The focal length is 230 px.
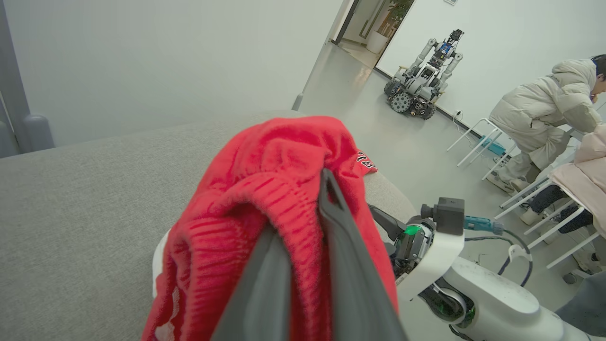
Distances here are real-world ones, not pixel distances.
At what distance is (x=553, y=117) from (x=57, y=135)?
105.35 inches

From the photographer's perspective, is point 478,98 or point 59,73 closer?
point 59,73

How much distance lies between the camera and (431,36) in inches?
117.33

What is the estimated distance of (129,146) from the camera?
14.35 inches

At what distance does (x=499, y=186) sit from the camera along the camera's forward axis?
2.185 metres

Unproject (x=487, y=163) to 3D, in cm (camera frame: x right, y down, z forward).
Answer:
(212.3, 3.5, 261.9)

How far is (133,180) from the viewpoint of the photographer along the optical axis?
31.3 centimetres

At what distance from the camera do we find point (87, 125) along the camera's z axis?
0.563m

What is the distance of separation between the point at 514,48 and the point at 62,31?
3.685m

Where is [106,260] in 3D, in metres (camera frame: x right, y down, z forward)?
(-0.208, 0.105, 0.232)

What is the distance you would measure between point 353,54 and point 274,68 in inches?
137.61

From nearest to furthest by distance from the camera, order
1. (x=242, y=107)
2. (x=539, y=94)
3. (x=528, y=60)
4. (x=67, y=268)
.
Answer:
1. (x=67, y=268)
2. (x=242, y=107)
3. (x=539, y=94)
4. (x=528, y=60)

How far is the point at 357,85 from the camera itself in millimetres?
2937

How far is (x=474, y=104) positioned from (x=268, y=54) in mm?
3077

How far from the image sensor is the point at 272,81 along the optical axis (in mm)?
965

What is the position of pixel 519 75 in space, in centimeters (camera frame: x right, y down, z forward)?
(246.5, -98.2, 254.7)

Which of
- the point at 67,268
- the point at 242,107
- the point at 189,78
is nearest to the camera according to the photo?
the point at 67,268

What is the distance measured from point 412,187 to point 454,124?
207.0cm

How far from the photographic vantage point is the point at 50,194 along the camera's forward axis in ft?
0.841

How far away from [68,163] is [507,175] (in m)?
2.907

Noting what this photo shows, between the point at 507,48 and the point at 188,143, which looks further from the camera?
the point at 507,48

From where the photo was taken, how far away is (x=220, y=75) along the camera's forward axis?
29.86 inches

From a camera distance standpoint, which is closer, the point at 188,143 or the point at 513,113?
the point at 188,143
